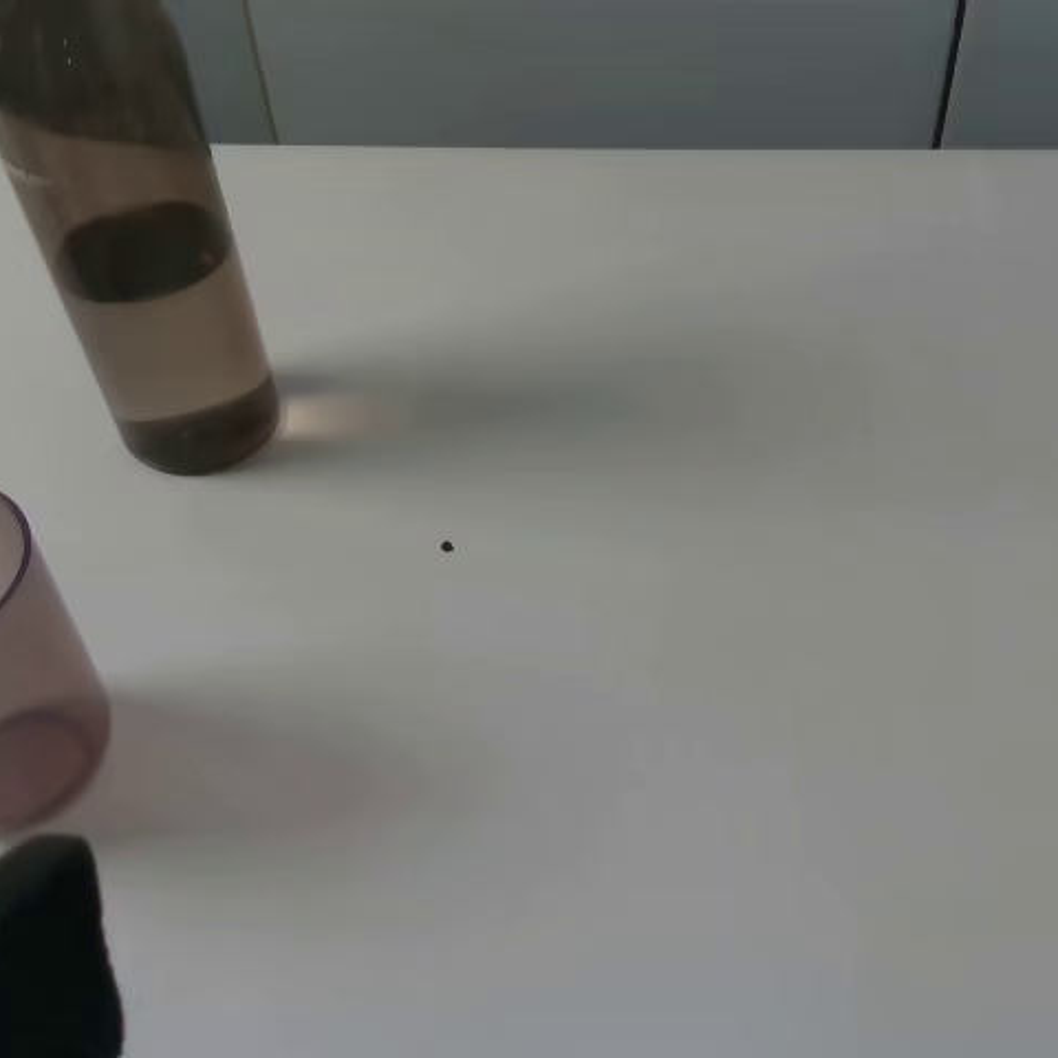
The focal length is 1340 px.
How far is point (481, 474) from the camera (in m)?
0.500
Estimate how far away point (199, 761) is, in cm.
41.1
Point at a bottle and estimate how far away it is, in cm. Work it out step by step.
Location: (82, 89)
Edges: (43, 249), (224, 200)
Span in pixels = sqrt((224 - 43)^2 + (249 - 200)^2) = 188 px
True span: about 5.8 cm
Depth = focal length * true span / span in pixels = 1340 * 5.8 / 188 = 41.3 cm
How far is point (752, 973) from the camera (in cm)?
35.7
